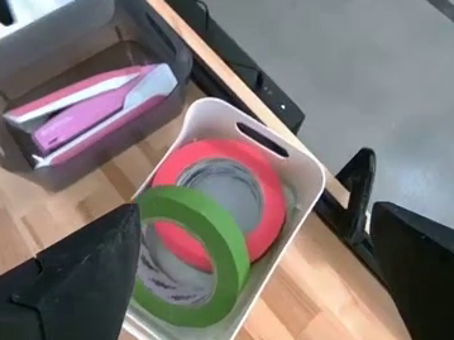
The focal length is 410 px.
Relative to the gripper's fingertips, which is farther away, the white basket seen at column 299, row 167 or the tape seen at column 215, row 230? the white basket
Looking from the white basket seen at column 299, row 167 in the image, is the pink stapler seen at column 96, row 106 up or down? up
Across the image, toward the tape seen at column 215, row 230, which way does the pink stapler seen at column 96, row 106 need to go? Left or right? right
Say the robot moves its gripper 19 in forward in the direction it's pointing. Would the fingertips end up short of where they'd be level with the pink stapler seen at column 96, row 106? no
